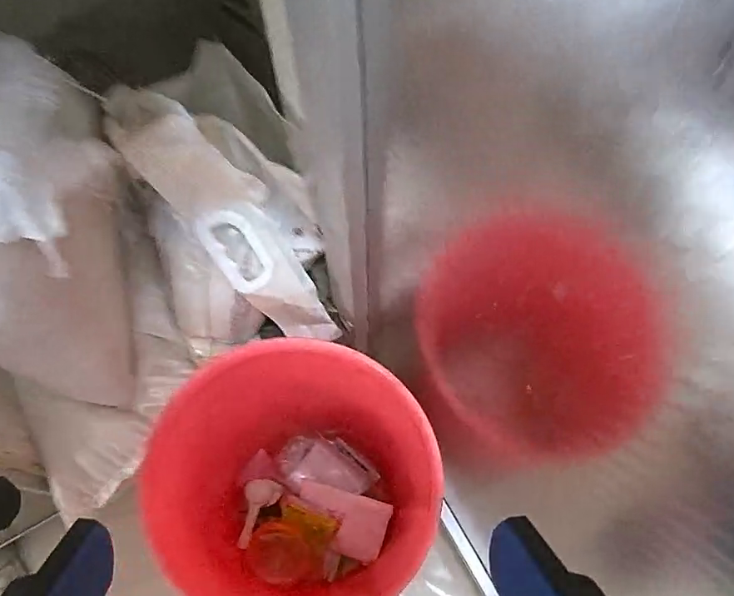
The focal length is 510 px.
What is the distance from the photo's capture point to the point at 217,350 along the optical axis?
0.506m

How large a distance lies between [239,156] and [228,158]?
0.011 m

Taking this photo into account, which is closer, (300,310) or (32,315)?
(32,315)

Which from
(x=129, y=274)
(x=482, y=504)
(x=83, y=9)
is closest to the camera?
(x=83, y=9)

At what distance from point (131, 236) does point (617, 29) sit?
45.3cm

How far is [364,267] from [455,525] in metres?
0.308

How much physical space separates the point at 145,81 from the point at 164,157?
0.219 feet

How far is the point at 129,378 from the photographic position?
1.504 ft

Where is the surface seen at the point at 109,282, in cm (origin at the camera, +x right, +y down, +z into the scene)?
(-20.8, -1.8, 37.6)

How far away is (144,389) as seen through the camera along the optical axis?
1.575 feet

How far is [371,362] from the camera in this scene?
386mm

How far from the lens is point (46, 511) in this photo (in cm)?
54.9

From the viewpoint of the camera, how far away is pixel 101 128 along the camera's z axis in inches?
12.23

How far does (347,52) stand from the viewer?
186mm

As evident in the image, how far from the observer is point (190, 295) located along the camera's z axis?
0.469 m

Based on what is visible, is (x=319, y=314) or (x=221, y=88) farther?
(x=319, y=314)

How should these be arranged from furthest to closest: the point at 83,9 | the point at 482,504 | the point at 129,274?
1. the point at 129,274
2. the point at 482,504
3. the point at 83,9

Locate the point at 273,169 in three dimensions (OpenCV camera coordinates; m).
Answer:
(-0.062, -0.090, 0.338)

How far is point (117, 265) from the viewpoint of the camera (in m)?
0.387

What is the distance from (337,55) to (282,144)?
0.552 ft

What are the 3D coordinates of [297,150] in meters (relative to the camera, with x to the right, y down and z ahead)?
(-0.047, -0.106, 0.347)

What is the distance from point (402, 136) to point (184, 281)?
325mm

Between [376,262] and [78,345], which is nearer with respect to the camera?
[376,262]
